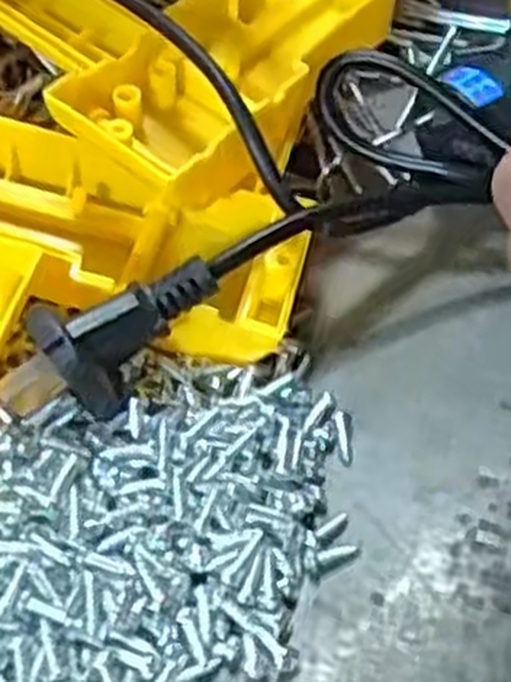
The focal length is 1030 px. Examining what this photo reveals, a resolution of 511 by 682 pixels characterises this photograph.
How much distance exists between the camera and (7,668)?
0.794ft

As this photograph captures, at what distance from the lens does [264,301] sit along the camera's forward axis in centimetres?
29.9

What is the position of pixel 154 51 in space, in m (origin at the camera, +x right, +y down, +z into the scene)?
(-0.030, -0.085, 0.299)

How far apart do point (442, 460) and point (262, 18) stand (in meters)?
0.157

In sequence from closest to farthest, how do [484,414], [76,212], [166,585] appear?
1. [166,585]
2. [484,414]
3. [76,212]

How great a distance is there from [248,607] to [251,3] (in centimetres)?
18.9

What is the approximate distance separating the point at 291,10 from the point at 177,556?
0.181 m

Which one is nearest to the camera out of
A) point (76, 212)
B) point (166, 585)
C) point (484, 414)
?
point (166, 585)

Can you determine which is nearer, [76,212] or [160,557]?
[160,557]

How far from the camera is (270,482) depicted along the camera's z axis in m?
0.268

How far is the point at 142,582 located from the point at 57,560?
21 millimetres

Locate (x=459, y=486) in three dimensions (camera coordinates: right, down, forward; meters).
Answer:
(0.053, 0.037, 0.268)

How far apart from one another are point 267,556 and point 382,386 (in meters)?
0.063

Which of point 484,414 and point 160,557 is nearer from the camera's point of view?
point 160,557

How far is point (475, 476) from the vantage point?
269 millimetres

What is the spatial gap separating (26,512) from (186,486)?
3.8 centimetres

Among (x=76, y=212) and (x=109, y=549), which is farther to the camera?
(x=76, y=212)

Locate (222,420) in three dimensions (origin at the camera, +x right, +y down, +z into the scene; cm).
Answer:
(-0.8, 2.0, 27.4)

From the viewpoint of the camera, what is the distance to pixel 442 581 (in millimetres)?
253

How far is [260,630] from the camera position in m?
0.248

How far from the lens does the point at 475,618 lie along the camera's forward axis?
9.71 inches

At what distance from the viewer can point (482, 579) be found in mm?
252

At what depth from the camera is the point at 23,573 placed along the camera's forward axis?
0.247 meters
